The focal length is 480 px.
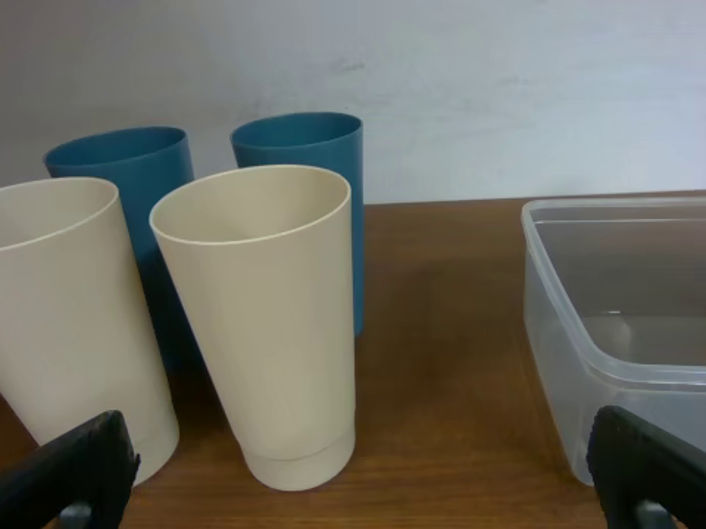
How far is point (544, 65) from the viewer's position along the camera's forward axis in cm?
53.9

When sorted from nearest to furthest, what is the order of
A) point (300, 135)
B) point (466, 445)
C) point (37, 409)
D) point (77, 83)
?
point (37, 409) → point (466, 445) → point (300, 135) → point (77, 83)

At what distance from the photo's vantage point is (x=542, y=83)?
54.9cm

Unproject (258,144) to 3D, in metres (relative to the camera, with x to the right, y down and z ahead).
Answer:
(-0.066, -0.083, 0.335)

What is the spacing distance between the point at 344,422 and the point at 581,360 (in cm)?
12.8

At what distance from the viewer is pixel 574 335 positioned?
23.0 cm

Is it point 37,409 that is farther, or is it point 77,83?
point 77,83

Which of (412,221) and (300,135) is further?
(412,221)

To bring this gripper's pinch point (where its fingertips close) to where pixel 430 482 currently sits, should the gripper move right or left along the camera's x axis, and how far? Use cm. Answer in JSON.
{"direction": "right", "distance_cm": 4.3}

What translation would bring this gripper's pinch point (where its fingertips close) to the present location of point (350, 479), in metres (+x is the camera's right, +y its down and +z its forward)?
(-0.003, 0.092, 0.183)

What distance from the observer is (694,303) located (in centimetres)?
37.3

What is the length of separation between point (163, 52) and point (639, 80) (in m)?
0.55

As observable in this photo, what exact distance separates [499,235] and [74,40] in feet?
1.75

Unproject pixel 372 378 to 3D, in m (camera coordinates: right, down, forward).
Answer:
(0.015, 0.083, 0.349)

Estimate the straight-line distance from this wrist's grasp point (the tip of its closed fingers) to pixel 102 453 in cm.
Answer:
4.7

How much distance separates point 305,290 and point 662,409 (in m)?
0.17

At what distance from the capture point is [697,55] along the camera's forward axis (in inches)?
20.62

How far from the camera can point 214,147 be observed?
608 mm

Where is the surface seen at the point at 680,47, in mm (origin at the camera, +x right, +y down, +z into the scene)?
(368, -244, 521)

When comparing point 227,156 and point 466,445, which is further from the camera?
point 227,156

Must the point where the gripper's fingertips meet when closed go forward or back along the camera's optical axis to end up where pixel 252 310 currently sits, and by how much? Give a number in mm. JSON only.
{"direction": "forward", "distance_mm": 102}

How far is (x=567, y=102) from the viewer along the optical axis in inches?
21.94

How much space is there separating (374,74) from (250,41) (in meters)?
0.14

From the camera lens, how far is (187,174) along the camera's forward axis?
320 millimetres

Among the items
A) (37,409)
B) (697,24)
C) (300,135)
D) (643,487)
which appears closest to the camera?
(643,487)

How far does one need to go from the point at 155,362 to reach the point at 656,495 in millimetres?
259

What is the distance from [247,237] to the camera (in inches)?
10.45
